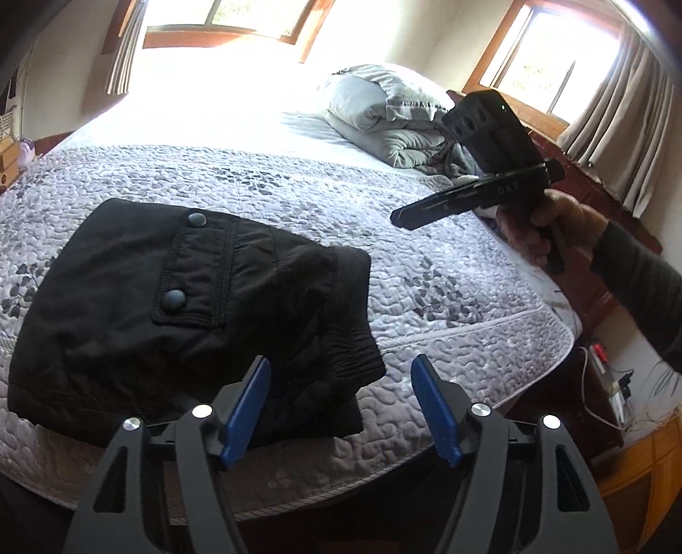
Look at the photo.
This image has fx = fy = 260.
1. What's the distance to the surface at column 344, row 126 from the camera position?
107.9 centimetres
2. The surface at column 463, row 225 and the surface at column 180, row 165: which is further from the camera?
the surface at column 463, row 225
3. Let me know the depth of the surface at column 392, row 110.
86.9 centimetres
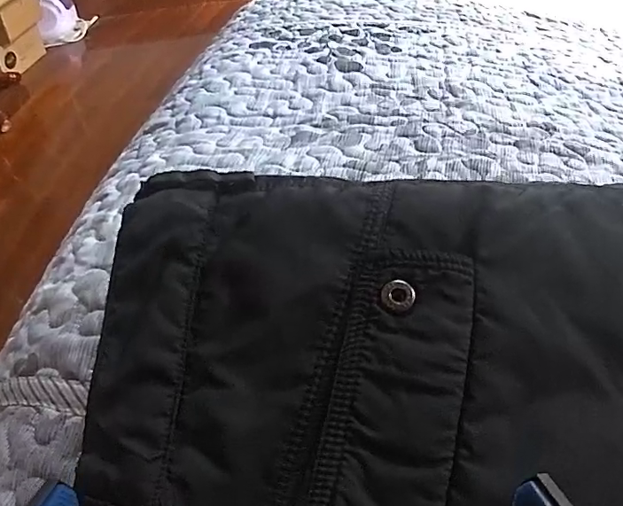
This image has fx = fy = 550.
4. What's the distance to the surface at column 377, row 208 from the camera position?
20.0 centimetres
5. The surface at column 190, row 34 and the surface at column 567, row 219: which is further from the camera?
the surface at column 190, row 34
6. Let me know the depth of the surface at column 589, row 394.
15.7 centimetres
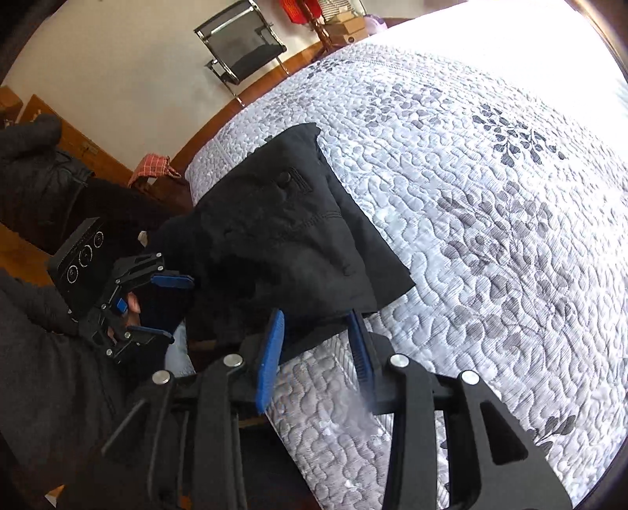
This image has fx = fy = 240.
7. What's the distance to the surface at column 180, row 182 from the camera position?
176.9 centimetres
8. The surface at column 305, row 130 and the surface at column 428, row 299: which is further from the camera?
the surface at column 305, row 130
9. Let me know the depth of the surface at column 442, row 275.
23.7 centimetres
